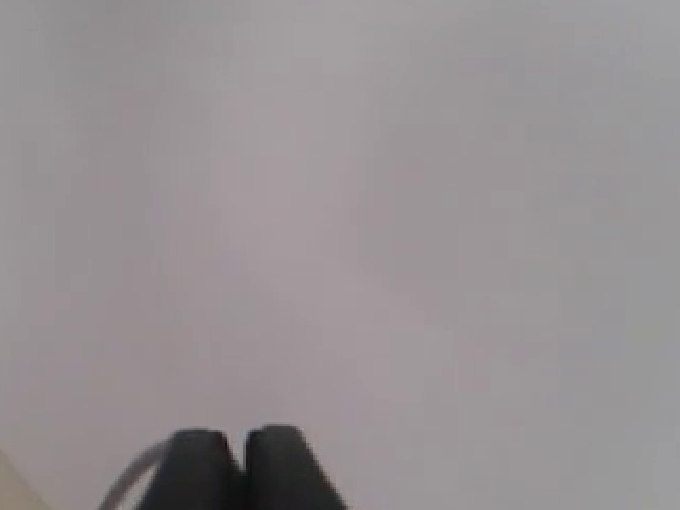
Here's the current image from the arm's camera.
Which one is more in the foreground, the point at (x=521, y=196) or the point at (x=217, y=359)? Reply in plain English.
In the comparison between the point at (x=521, y=196) and the point at (x=217, y=359), the closer to the camera is the point at (x=521, y=196).
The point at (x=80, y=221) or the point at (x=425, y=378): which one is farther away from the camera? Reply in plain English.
Out of the point at (x=80, y=221) and the point at (x=425, y=378), the one further from the camera is the point at (x=80, y=221).
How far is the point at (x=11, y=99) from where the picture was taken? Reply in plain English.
Along the camera's viewing axis, the point at (x=11, y=99) is 110.9 centimetres out.
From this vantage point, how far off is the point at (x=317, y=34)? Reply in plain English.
From the viewpoint of this photo, the point at (x=317, y=34) is 76.1 centimetres away.
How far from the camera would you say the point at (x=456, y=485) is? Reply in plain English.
The depth at the point at (x=456, y=485) is 71.2 centimetres.
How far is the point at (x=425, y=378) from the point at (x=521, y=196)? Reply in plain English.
The direct distance between the point at (x=425, y=378) and the point at (x=521, y=196) works out to 15.0 centimetres.
